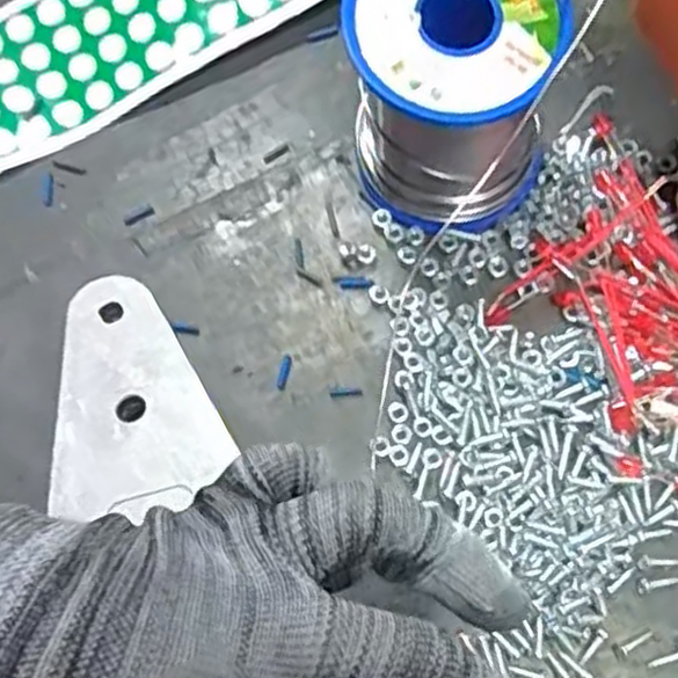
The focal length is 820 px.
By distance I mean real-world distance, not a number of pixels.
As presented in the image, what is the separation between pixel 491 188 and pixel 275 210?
7.8 centimetres

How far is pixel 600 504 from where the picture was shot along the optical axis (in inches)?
10.20

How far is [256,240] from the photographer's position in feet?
1.024

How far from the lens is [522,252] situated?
301mm

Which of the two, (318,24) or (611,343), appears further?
(318,24)

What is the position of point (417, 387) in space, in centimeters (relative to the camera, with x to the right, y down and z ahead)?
(2.8, 1.8, 28.1)

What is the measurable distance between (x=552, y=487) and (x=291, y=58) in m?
0.189

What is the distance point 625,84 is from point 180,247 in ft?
0.577

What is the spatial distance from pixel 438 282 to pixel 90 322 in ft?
0.386

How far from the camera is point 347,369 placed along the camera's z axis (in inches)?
11.42

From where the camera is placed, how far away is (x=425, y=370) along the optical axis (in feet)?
0.928

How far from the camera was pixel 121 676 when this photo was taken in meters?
0.144

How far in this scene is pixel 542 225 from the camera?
30.3 centimetres

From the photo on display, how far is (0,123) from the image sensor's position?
0.339 meters

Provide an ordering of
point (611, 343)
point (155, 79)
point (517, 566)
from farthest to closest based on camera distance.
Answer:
point (155, 79) > point (611, 343) > point (517, 566)

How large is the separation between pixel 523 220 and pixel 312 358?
9.1cm

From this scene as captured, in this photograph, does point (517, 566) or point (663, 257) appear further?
point (663, 257)

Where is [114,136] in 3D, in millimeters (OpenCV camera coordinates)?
(-79, -69, 337)

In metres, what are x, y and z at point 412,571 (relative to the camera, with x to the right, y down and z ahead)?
(0.017, 0.054, 0.182)

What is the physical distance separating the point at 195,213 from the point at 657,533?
0.198 metres

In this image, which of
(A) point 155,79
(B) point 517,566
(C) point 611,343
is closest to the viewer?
(B) point 517,566

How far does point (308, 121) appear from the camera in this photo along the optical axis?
0.331 meters
